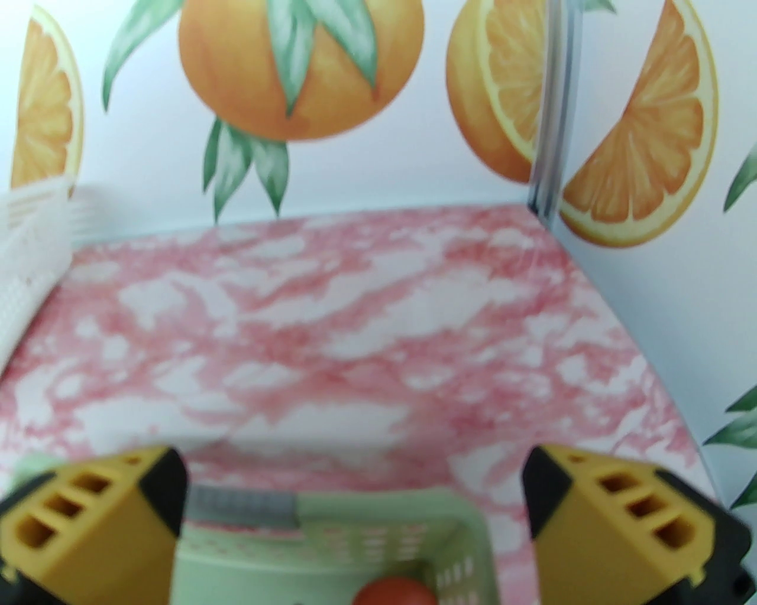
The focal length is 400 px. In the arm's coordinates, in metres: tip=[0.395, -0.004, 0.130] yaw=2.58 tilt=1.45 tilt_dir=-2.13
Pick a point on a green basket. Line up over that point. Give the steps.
Green basket: at (282, 549)
Where the gripper would land: (365, 540)
Offset right in the picture ≈ -0.037 m
Offset up in the picture ≈ 0.005 m, ignoring height (the point only appears below the landing spot because of the viewpoint)
Picture right, in the arm's axes = (cos(yaw), sin(yaw)) = (cos(2.58), sin(2.58)) = (-0.846, 0.533)
Picture up, in the arm's axes = (-sin(yaw), cos(yaw)) = (-0.533, -0.846)
Move = offset right × picture right + offset up × picture up = -0.037 × (-0.846, 0.533) + 0.005 × (-0.533, -0.846) = (0.029, -0.024) m
Target = tip + move = (0.395, -0.004) + (0.029, -0.024) = (0.424, -0.028) m
Length of the move = √(0.029² + (-0.024)²) = 0.038 m
Already lined up (within 0.02 m)? 0.038 ≥ 0.02, so no
